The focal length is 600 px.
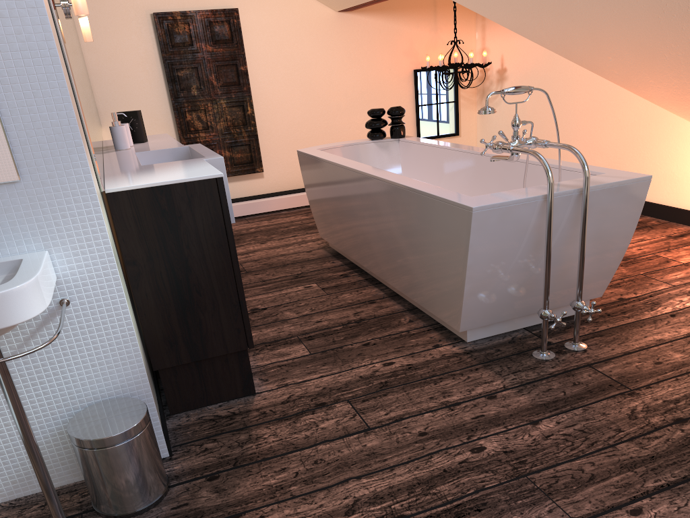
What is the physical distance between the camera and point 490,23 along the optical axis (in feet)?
17.5

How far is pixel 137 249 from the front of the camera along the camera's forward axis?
6.30 ft

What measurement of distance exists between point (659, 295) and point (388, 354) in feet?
4.51

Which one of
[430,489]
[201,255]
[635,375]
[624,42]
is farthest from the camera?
[624,42]

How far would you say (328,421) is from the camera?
6.82 ft

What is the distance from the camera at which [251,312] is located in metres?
3.06

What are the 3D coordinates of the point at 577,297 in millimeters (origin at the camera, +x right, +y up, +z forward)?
(907, -58, 2333)

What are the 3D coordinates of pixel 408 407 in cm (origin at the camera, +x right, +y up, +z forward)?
(22, -44, 212)

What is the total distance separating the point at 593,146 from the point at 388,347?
2.87 metres

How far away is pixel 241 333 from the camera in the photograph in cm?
216

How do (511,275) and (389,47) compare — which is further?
(389,47)

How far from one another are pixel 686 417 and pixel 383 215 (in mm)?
1474

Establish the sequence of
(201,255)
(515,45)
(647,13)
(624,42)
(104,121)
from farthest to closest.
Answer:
1. (515,45)
2. (104,121)
3. (624,42)
4. (647,13)
5. (201,255)

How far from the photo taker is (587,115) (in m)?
4.48

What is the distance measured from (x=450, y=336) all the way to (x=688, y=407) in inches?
37.3

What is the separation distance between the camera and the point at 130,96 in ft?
15.4

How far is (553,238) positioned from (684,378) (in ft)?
2.23

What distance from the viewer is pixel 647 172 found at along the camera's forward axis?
4.08m

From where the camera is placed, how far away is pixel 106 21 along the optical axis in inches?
176

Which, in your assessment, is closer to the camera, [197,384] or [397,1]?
[197,384]

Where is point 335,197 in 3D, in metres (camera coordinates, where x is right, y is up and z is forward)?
(-0.06, 0.49, 3.40)

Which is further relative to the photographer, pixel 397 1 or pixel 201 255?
pixel 397 1

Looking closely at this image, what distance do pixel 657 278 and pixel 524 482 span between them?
181cm
